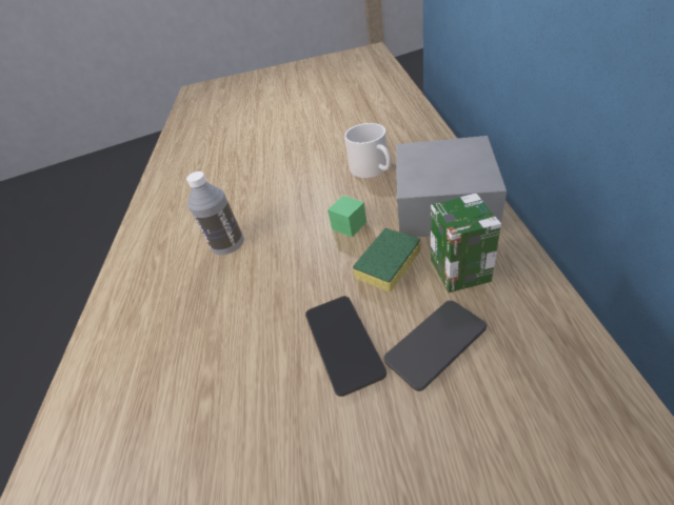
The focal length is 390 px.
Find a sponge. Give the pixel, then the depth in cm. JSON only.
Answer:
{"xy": [387, 259], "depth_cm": 64.7}

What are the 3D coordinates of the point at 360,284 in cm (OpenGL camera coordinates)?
(4.0, -5.4, -65.6)

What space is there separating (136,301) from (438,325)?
53.8 cm

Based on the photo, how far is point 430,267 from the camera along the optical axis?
658mm

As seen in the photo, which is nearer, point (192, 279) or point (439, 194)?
point (439, 194)

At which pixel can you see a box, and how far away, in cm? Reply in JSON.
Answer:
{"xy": [444, 179], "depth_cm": 67.5}

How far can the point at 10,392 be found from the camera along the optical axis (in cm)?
165.1

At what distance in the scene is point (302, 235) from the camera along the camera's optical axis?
77.4 cm

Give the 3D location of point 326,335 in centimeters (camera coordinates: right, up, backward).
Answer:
(-1.5, -12.4, -58.5)

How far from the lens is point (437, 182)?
672mm

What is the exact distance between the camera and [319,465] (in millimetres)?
464

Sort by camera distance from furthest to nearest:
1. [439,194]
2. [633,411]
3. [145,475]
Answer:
1. [439,194]
2. [145,475]
3. [633,411]

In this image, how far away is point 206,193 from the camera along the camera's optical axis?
69.1cm

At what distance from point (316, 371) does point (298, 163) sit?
580mm

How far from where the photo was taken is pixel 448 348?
21.11 inches

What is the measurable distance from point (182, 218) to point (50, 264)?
190.9 cm

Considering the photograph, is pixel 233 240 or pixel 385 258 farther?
pixel 233 240

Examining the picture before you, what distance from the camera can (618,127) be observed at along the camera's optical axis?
2.133ft

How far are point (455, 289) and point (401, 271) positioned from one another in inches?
3.51

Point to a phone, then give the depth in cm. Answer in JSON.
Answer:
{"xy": [434, 344], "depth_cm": 54.4}
